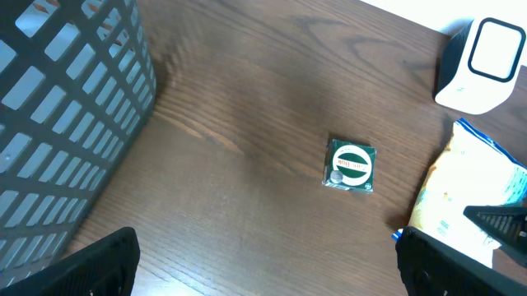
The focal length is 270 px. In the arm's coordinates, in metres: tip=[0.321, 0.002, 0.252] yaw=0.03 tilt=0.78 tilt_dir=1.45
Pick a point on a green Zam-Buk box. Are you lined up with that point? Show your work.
Green Zam-Buk box: at (350, 157)
Spot straight below the gripper: (234, 237)
Error right in the picture ≈ 0.151 m
Error up in the picture ≈ 0.105 m
Picture right, in the arm's axes = (cos(yaw), sin(yaw)) = (cos(0.03), sin(0.03)) = (1.000, 0.030)
Picture up, in the arm's axes = (-sin(yaw), cos(yaw)) = (-0.030, 1.000)
Move = error right * picture right + error up * picture up = 0.151 * (1.000, 0.030) + 0.105 * (-0.030, 1.000) = (0.148, 0.110) m
Target = tip + move = (0.321, 0.002) + (0.148, 0.110) = (0.469, 0.112) m
Length of the move = sqrt(0.148^2 + 0.110^2) = 0.184 m
Lined up (within 0.02 m)? 0.184 >= 0.02, so no
